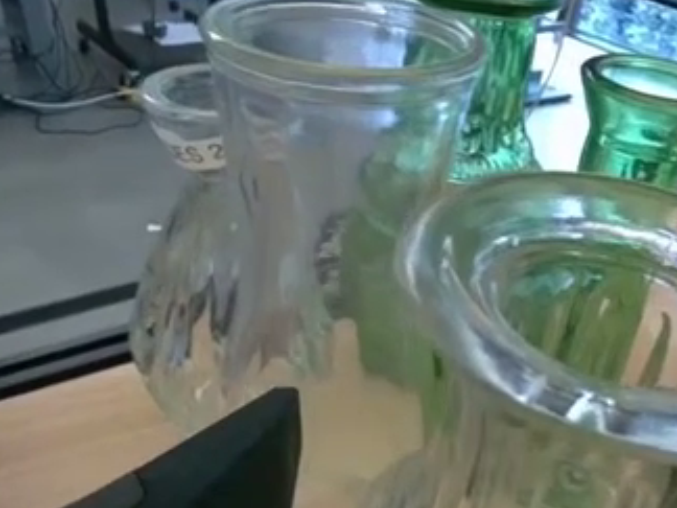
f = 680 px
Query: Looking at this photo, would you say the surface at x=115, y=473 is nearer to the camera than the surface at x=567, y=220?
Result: no
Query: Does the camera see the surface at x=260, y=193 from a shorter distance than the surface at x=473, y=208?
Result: no
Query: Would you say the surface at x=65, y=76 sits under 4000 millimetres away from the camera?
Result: yes
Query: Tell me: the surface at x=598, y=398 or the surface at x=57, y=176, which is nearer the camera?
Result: Comparing the surface at x=598, y=398 with the surface at x=57, y=176, the nearer to the camera is the surface at x=598, y=398.
